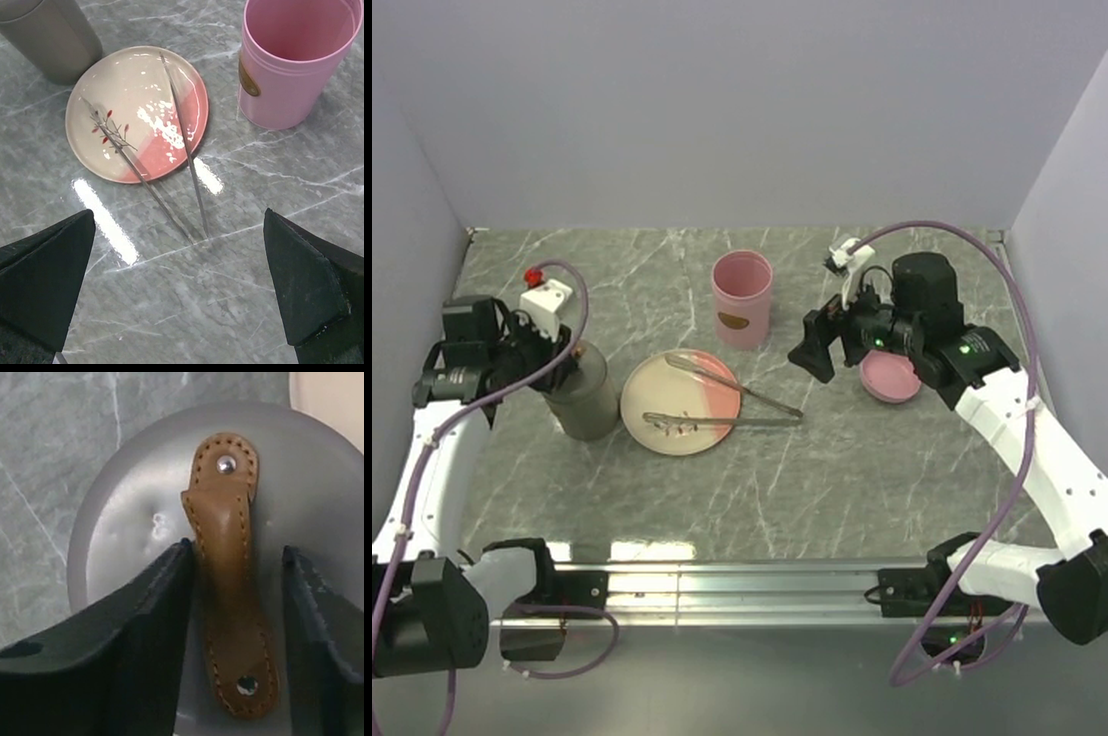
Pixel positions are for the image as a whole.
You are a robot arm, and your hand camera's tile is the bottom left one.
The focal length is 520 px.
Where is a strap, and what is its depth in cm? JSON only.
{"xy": [224, 506], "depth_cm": 14.3}
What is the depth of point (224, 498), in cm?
14.4
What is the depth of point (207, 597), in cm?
14.7
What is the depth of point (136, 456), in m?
0.157
